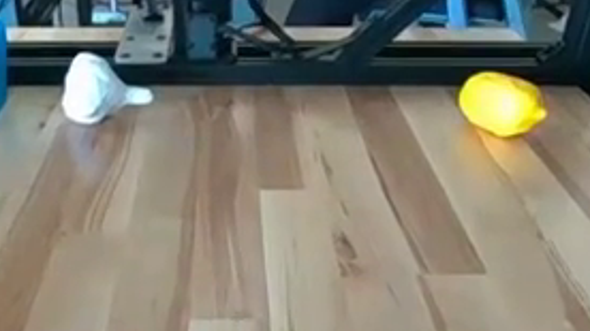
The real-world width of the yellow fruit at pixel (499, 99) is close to 45 mm.
